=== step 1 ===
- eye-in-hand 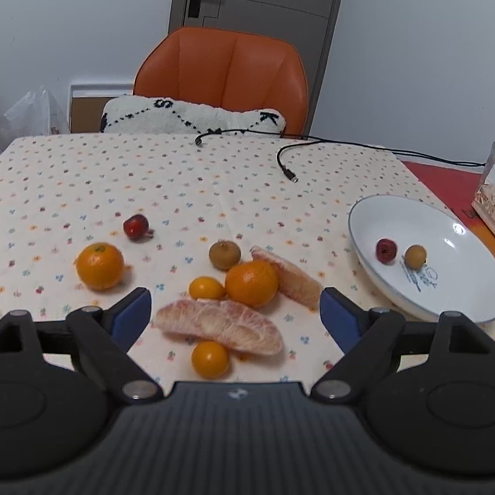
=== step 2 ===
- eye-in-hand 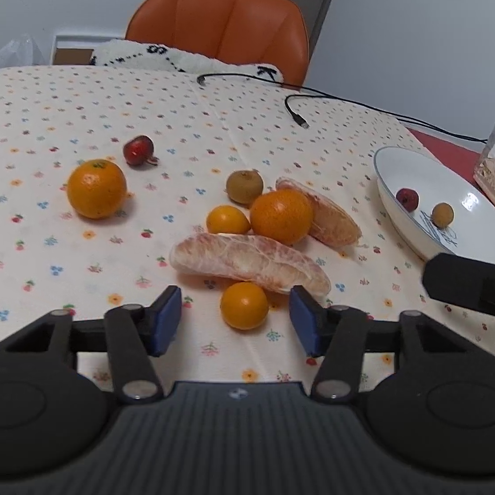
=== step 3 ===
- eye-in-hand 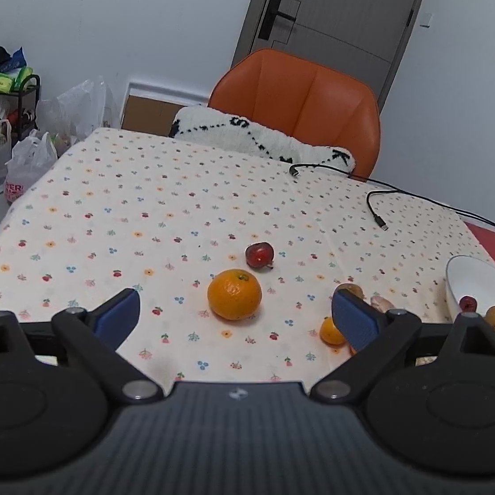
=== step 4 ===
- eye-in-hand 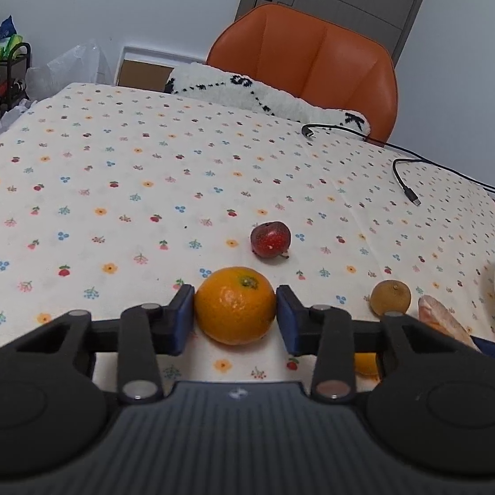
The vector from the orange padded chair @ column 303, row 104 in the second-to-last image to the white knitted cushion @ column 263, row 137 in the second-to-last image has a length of 19 centimetres.
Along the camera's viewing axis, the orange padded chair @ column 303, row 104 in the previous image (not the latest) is 91 centimetres out.
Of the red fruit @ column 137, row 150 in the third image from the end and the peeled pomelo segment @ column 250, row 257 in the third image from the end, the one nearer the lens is the peeled pomelo segment.
